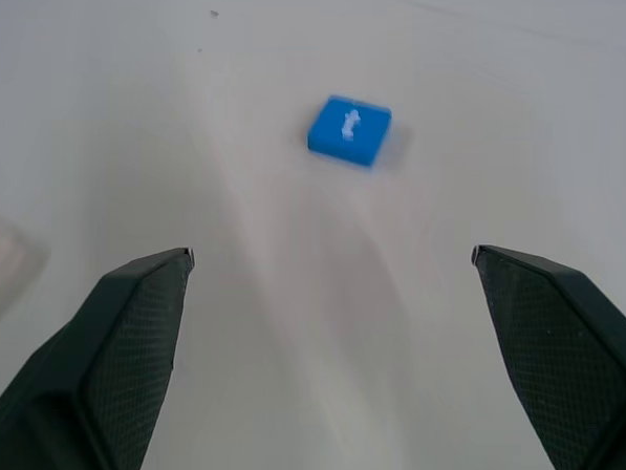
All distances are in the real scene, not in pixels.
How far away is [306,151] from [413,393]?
0.123 m

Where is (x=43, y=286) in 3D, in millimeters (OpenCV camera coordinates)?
(-108, 21, 165)

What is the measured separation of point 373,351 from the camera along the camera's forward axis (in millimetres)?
144

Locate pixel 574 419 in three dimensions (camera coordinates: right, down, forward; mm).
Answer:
(42, 30, 66)

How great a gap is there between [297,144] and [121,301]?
15.5 centimetres

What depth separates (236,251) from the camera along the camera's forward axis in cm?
17.2

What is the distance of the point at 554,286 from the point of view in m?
0.071

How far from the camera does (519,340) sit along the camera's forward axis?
82 millimetres

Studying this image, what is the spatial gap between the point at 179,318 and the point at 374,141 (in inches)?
5.21

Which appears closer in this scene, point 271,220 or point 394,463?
point 394,463

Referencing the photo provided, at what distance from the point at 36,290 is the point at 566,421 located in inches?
7.14

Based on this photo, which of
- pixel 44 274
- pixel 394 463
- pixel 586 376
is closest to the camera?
pixel 586 376

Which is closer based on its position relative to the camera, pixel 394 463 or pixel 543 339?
pixel 543 339

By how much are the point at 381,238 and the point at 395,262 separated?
0.51 inches

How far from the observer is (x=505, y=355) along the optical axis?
0.287 ft

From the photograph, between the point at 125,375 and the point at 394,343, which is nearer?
the point at 125,375

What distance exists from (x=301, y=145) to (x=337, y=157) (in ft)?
0.068

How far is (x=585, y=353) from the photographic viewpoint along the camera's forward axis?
0.064 m

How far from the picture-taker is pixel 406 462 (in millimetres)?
122

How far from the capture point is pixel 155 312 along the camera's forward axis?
0.078 m

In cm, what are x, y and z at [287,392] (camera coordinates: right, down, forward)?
(-0.8, 5.3, 13.7)

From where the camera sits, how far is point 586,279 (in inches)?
2.86

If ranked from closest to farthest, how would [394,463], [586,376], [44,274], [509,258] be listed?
[586,376], [509,258], [394,463], [44,274]
